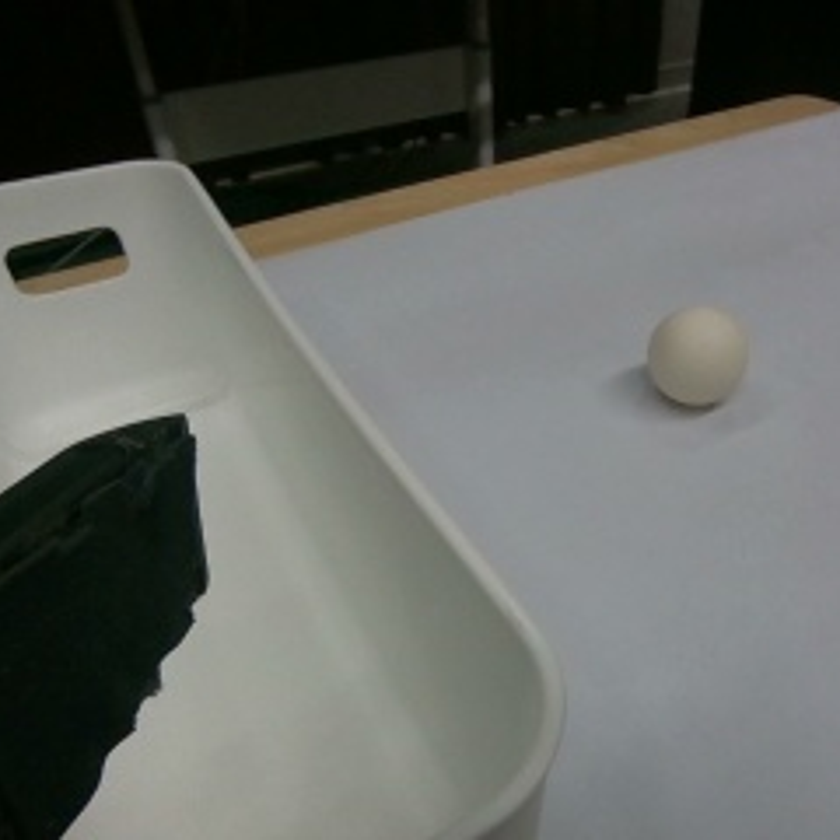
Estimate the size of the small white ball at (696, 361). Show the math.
Physical size ≈ 4.0 cm
Endpoints: (696, 306), (696, 407)
Size in the image = 407 - 306 = 101 px
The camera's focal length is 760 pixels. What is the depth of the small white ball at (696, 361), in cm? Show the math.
Depth = focal length · physical size / size in the image = 760 · 4.0 / 101 = 30.1 cm
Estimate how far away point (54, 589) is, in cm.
6.4
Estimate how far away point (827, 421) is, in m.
0.307
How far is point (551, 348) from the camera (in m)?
0.353
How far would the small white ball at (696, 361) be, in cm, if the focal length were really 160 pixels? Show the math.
Depth = focal length · physical size / size in the image = 160 · 4.0 / 101 = 6.3 cm
